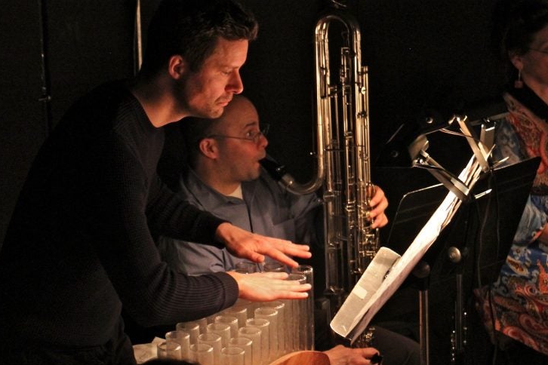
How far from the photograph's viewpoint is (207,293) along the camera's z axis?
3340 mm

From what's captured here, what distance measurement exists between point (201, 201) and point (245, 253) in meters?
1.94

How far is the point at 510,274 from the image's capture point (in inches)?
223

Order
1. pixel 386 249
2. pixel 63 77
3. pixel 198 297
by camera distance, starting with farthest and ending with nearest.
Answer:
pixel 63 77, pixel 386 249, pixel 198 297

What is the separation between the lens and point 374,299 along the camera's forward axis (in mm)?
3701

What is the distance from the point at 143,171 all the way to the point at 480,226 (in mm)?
1340

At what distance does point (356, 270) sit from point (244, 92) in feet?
4.81

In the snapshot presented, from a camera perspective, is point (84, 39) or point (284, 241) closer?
point (284, 241)

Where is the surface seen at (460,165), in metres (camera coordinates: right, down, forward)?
(0.92, -0.08, 6.68)

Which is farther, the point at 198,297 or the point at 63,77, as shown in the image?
the point at 63,77

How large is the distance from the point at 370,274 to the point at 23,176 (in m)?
2.24

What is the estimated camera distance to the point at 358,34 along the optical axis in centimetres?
576

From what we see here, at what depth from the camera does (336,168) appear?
6.02 meters

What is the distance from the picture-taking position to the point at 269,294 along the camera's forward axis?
11.3 feet

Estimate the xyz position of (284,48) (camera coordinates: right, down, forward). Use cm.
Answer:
(6, -69, 693)

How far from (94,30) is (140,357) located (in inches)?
73.0

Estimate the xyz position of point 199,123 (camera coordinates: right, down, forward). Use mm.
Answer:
(-344, -274, 6244)

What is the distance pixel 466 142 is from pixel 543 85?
0.78 m

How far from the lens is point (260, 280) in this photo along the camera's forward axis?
351 cm

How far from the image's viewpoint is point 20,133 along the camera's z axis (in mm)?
5679

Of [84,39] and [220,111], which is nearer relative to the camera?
[220,111]

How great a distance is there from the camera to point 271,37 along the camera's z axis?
6.85 m

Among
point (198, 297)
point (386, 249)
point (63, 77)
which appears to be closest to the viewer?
point (198, 297)
